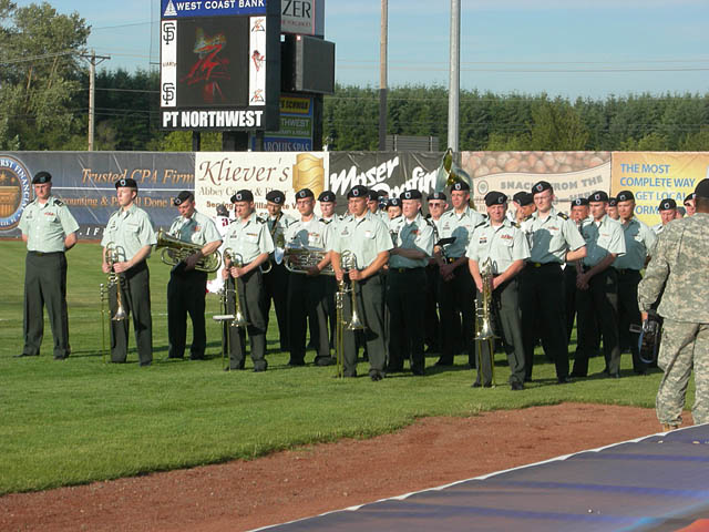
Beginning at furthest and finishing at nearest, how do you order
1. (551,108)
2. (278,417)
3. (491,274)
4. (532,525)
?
1. (551,108)
2. (491,274)
3. (278,417)
4. (532,525)

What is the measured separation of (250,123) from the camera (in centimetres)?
2792

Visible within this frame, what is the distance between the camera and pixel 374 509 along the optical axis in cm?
356

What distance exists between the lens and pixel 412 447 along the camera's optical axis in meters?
8.75

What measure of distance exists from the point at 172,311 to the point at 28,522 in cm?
737

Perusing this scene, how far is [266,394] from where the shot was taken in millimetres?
11086

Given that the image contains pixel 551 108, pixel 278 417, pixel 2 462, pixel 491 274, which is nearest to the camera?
pixel 2 462

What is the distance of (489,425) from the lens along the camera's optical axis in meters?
9.67

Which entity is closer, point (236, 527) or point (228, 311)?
point (236, 527)

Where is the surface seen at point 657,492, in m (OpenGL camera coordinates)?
(1.00, -0.74, -3.52)

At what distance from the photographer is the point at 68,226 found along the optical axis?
13.3 m

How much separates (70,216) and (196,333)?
7.09ft

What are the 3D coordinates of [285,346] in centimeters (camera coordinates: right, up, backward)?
(-95, -111, -1475)

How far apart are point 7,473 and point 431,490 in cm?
458

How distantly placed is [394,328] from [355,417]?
314cm

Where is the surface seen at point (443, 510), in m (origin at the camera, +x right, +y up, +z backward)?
(0.29, -0.79, -3.46)

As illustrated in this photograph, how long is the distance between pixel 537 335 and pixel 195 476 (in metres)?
7.54

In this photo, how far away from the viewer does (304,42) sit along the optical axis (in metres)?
29.2

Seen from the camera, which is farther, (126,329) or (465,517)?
(126,329)

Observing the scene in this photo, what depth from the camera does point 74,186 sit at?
33469 millimetres

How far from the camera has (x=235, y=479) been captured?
769cm

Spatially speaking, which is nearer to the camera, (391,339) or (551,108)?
(391,339)

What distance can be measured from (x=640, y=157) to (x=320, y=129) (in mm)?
10051
